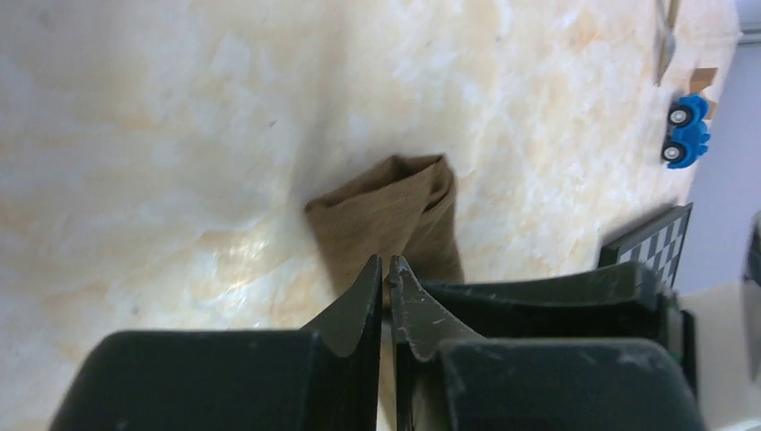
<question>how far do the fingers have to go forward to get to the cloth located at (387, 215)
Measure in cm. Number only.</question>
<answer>4</answer>
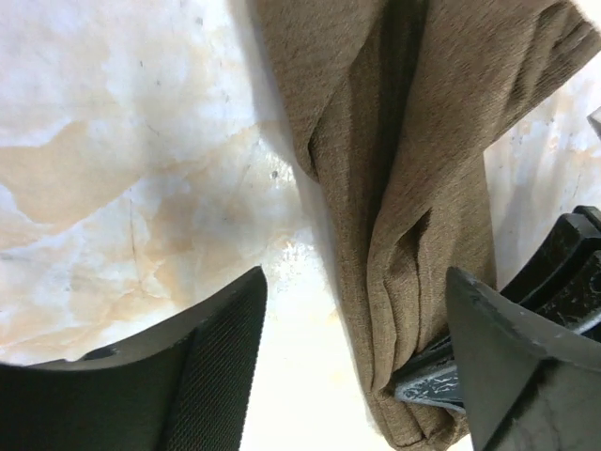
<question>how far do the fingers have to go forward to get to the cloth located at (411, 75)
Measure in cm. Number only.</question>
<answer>7</answer>
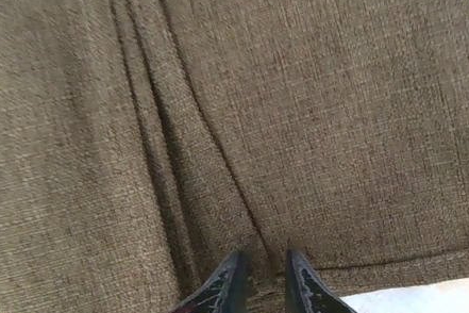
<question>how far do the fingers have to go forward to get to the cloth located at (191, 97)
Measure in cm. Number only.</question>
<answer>4</answer>
